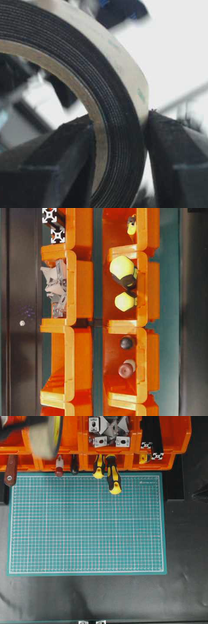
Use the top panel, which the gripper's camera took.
Find the distance between the spot at [14, 62] and the camera. Answer in centimetres. It's roughly 69.6 cm from the lens.
Say the depth of the foam at [35, 14]. Answer in centimetres. 12.4 cm or so.
quick q: the spot at [43, 161] under 20 cm from the cam? Reply YES or NO. YES.
Tell me how much more distant the spot at [96, 190] is than the spot at [55, 46]. Answer in centimetres. Roughly 2.1 cm.
